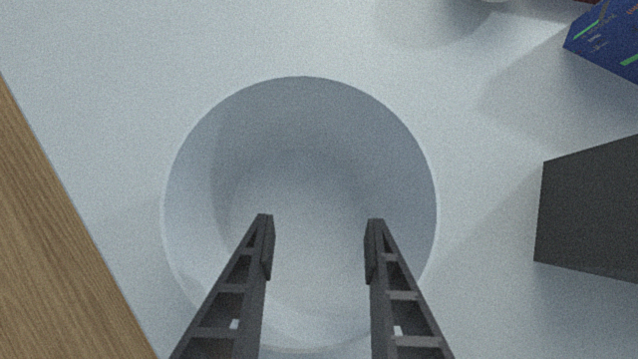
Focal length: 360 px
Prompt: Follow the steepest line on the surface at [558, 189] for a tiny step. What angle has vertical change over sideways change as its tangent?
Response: 90°

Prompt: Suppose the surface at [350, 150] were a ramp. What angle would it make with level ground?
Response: 74°

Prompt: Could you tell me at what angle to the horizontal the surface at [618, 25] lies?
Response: 90°

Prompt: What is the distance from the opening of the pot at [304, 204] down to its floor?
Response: 6.9 cm

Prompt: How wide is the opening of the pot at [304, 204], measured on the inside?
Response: 11.0 cm

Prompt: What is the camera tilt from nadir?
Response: 10°

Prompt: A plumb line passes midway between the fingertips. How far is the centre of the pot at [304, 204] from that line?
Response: 1.1 cm

